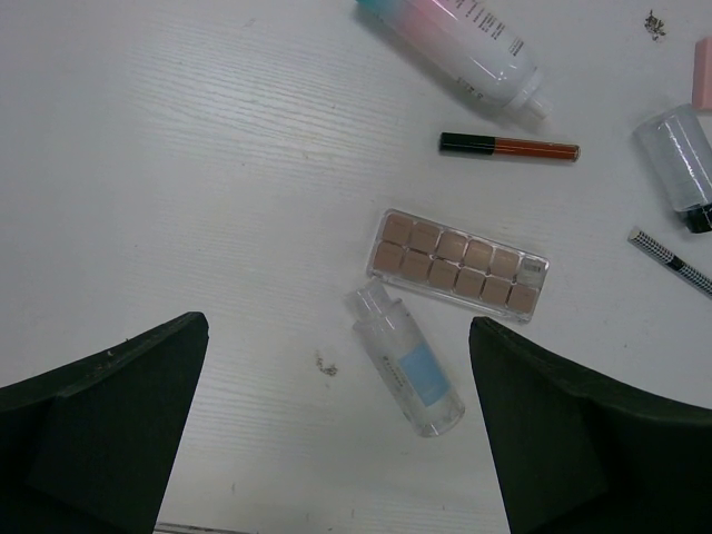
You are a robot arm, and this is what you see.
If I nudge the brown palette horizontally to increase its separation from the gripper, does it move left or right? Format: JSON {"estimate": "right"}
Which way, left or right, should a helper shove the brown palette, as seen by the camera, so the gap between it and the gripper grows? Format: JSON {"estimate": "right"}
